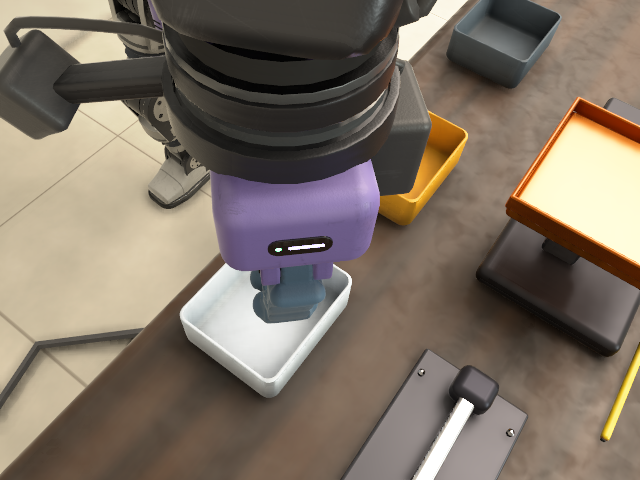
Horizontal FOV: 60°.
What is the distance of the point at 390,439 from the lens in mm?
446

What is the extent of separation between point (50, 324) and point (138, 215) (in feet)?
1.23

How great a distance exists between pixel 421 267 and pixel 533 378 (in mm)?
141

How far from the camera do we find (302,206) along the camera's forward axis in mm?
151

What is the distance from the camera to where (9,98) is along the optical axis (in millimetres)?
166

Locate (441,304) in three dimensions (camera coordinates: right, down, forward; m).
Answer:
(0.115, 0.061, 0.525)

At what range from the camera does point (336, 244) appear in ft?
0.54

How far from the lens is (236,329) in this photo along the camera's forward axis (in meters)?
0.50

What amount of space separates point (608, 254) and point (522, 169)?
22.9cm

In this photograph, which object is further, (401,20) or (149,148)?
(149,148)

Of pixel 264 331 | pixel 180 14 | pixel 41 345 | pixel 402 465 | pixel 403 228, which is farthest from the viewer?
pixel 41 345

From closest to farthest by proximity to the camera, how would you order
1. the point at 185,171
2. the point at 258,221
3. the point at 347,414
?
the point at 258,221 < the point at 347,414 < the point at 185,171

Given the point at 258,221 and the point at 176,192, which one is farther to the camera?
the point at 176,192

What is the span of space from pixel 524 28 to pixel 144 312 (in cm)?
110.0

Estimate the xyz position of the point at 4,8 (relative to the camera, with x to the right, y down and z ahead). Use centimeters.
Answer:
(-96.2, -70.6, 169.5)

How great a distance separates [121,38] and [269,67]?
1.20 m

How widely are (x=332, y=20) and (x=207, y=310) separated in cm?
40.8

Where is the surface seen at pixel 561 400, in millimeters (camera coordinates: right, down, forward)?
(209, 139, 482)

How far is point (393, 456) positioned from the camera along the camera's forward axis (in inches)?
17.29

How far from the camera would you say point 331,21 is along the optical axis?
122 mm

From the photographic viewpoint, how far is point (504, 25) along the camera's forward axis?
2.484ft

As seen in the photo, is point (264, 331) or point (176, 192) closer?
point (264, 331)

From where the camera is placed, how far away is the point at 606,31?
768 millimetres
